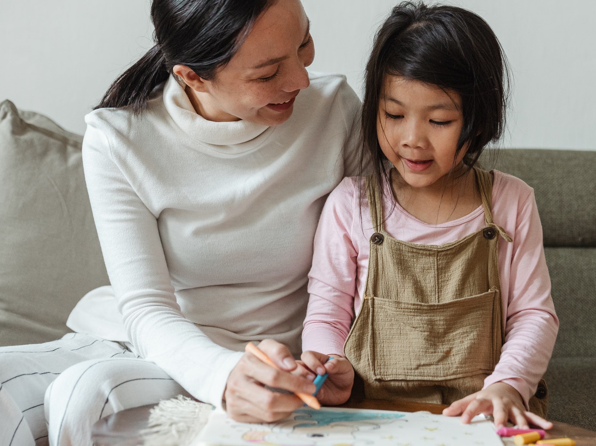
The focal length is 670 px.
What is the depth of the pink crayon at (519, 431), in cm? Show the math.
Edges: (496, 431), (545, 434)
True size ≈ 5.6 cm
Size in pixels = √((545 − 496)² + (434 − 431)²) = 49 px
Depth = focal length × true size ÷ size in pixels = 670 × 5.6 ÷ 49 = 76.6 cm
